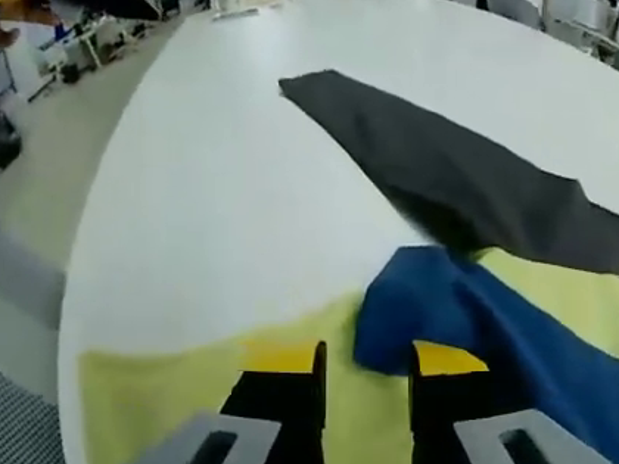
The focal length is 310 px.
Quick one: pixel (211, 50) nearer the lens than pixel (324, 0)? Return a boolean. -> True
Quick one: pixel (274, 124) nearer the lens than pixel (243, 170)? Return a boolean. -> False
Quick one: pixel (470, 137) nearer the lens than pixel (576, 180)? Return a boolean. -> False
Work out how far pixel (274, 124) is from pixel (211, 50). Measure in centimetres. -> Roughly 40.0 centimetres.
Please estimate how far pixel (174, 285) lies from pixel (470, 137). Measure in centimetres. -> Roughly 26.7 centimetres.
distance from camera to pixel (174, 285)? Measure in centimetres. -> Roughly 18.1 centimetres.
